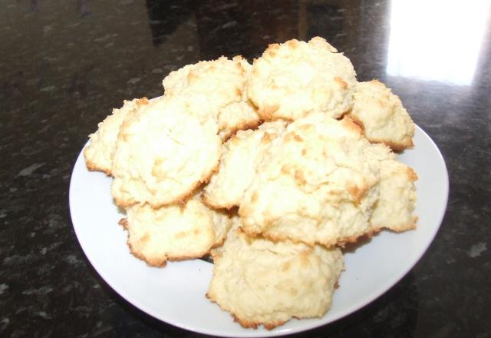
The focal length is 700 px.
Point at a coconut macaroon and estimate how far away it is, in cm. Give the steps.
Location: (314, 185)
Opposite edges: (249, 234), (367, 140)
Apparent size = sqrt((367 - 249)^2 + (234 - 140)^2) = 151 px
True size ≈ 7.9 cm
Depth = focal length * true size / apparent size = 700 * 7.9 / 151 = 36.6 cm
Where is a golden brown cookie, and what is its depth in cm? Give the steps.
Location: (301, 81)
Opposite edges: (247, 85), (355, 76)
Apparent size = sqrt((355 - 247)^2 + (85 - 76)^2) = 108 px
True size ≈ 6.5 cm
Depth = focal length * true size / apparent size = 700 * 6.5 / 108 = 42.1 cm
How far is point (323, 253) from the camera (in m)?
0.368
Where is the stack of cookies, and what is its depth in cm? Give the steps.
Location: (261, 175)
Opposite edges: (88, 168), (410, 168)
Apparent size = 410 - 88 = 322 px
True size ≈ 17.9 cm
Depth = focal length * true size / apparent size = 700 * 17.9 / 322 = 38.9 cm
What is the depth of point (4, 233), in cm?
48.2
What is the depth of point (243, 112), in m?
0.433
